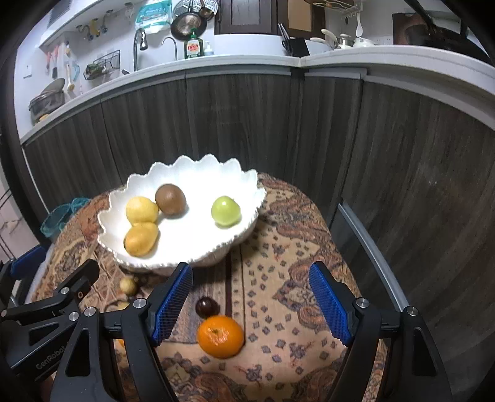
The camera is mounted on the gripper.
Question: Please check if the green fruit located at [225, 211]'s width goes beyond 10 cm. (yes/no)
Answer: no

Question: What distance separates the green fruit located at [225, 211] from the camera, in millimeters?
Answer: 292 mm

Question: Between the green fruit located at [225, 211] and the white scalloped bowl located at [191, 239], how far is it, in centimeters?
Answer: 7.4 cm

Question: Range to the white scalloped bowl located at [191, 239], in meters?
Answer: 0.298 m

